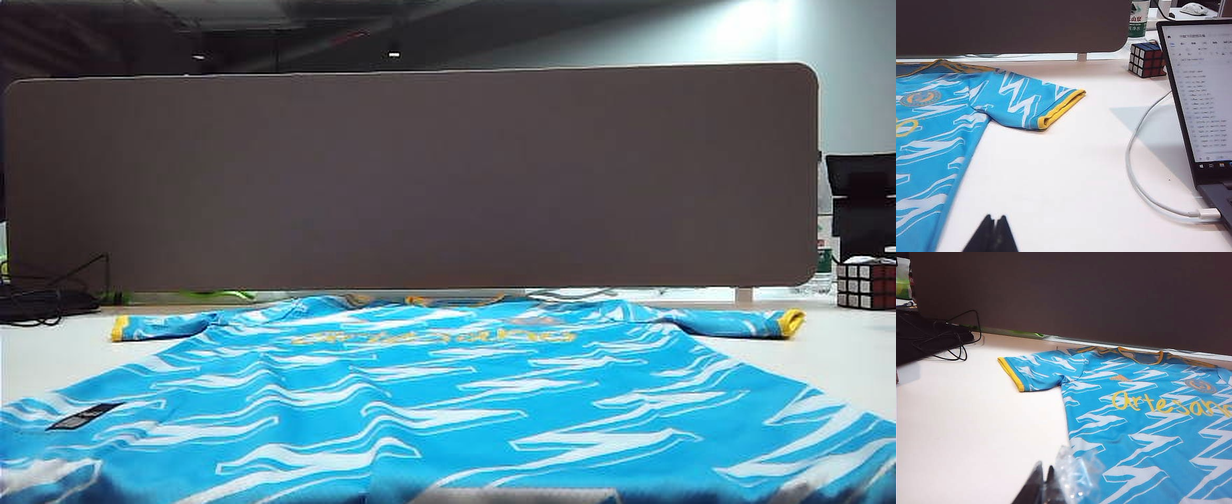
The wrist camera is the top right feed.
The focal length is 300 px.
Suppose you drive the end effector forward by 0.1 m. Would you still come up short of the open laptop at 1201,98?
a: No
b: Yes
Answer: b
What's the horizontal offset of the open laptop at 1201,98 from the tool tip in this view?
a: 0.20 m left
b: 0.20 m right
Answer: b
